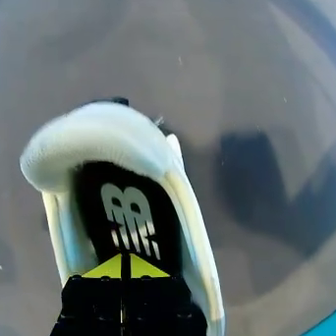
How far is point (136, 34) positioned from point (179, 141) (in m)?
0.113

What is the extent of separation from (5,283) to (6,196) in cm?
10.6

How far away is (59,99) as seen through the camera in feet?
0.525

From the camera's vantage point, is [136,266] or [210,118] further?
[210,118]

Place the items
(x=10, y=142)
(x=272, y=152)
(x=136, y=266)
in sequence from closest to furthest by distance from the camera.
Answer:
(x=136, y=266) < (x=10, y=142) < (x=272, y=152)

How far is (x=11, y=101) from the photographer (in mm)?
153

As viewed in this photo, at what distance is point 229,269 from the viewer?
7.19 inches

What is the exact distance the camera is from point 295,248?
0.636ft

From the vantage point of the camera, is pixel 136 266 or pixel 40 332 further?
pixel 40 332

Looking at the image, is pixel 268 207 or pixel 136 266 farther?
pixel 268 207

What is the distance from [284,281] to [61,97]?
31.0 cm

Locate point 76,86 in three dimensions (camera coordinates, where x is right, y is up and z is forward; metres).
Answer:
(-0.079, 0.075, 0.162)

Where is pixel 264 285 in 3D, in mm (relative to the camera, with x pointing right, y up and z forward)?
(115, -127, 190)

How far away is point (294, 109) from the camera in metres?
0.191

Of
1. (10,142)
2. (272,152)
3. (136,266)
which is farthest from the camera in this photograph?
(272,152)

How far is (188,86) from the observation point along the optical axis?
0.175m

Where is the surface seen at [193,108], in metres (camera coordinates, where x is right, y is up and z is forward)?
(0.023, 0.051, 0.175)

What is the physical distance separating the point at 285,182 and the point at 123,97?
17.6cm

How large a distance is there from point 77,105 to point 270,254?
240mm

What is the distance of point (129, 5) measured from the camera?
16.8cm

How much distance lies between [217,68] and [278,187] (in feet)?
0.419

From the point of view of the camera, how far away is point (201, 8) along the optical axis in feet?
0.584

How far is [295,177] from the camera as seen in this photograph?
19.1cm
